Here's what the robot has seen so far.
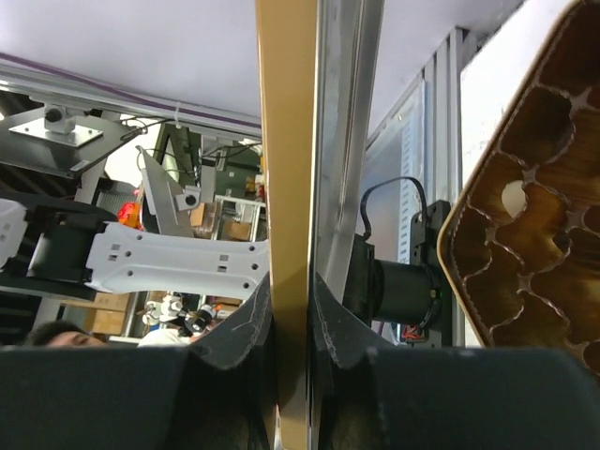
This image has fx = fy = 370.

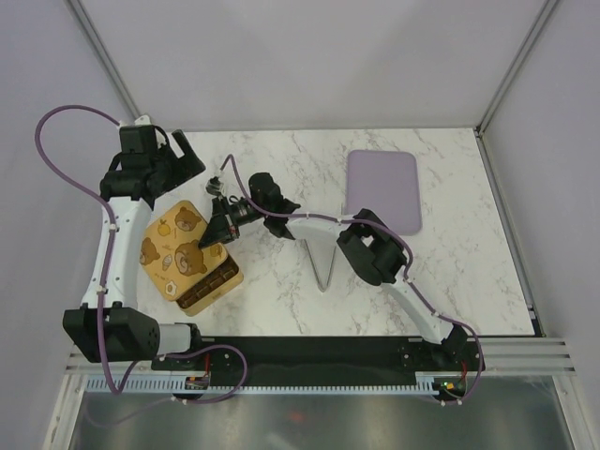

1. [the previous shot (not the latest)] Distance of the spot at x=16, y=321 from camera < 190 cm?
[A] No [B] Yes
[A]
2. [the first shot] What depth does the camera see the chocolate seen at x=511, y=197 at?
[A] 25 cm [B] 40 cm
[A]
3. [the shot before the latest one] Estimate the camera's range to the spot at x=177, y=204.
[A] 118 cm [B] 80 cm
[B]
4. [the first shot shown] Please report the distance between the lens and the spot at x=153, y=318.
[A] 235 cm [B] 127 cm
[A]
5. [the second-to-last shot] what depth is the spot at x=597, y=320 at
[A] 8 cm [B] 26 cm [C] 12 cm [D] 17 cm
[D]
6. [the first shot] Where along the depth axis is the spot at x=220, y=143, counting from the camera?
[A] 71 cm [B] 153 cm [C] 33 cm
[A]
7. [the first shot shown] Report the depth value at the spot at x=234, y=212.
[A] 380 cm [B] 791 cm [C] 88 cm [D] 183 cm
[A]
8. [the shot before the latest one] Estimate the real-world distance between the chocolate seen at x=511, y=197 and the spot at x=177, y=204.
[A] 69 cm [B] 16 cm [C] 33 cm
[A]
